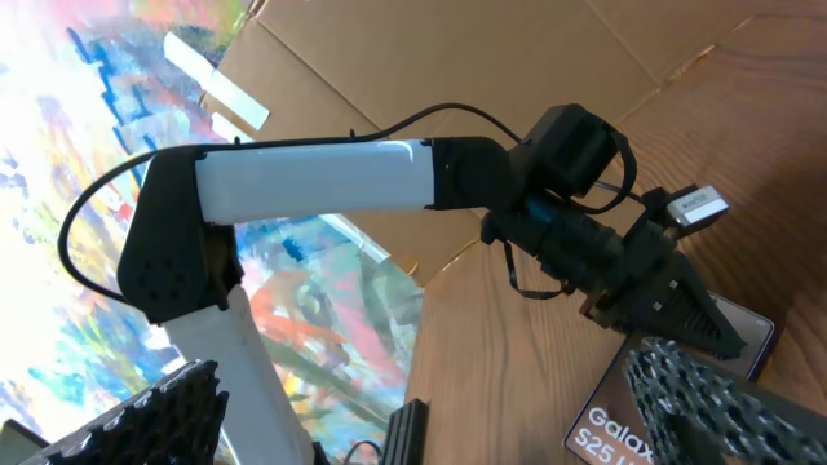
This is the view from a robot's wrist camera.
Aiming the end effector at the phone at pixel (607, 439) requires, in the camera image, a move down.
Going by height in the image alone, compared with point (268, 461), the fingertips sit higher.
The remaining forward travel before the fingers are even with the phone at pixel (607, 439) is 14.0 centimeters.
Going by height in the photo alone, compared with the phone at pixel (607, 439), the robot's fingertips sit higher.
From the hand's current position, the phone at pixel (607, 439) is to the right.
